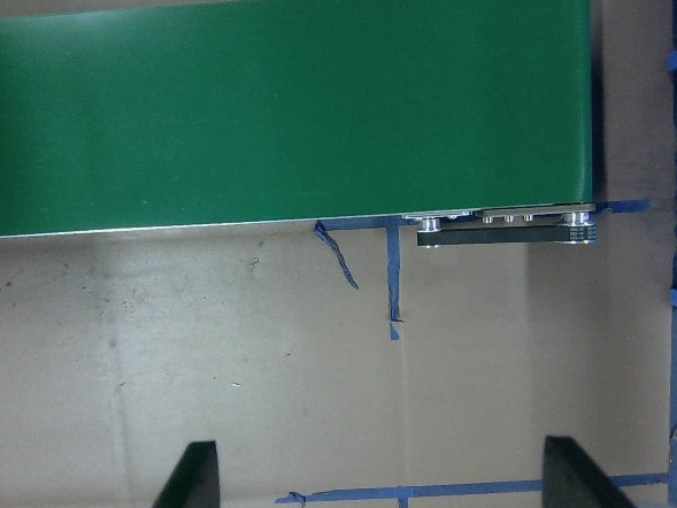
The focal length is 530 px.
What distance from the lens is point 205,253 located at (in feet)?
1.493

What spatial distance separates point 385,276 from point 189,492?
0.346 m

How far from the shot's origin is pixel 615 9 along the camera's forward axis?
0.429 meters

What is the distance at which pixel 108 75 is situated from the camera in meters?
0.373

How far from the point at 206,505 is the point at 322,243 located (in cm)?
32.9

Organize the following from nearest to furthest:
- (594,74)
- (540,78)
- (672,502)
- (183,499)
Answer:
1. (183,499)
2. (540,78)
3. (594,74)
4. (672,502)

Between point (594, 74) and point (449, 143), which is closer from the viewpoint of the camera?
point (449, 143)

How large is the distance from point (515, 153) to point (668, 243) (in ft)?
0.596

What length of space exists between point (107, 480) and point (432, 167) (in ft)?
1.293

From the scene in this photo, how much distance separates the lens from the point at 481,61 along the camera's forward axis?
0.367m

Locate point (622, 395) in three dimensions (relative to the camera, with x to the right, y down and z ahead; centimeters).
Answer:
(24.6, 12.3, 46.2)

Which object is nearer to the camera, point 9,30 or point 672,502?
point 9,30

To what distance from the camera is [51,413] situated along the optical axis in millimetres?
471

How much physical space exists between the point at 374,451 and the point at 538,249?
0.225 metres

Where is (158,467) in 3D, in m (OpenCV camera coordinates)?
(-0.161, 0.190, 0.475)

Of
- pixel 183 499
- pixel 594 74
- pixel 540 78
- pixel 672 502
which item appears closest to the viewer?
pixel 183 499

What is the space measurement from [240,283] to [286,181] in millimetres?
120

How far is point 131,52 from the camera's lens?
14.62 inches

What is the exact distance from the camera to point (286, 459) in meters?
0.472

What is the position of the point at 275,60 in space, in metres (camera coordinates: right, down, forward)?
(-0.044, -0.134, 0.370)

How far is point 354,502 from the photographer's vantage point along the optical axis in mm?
475

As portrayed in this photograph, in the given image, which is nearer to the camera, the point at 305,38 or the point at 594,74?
the point at 305,38

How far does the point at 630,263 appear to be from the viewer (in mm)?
450
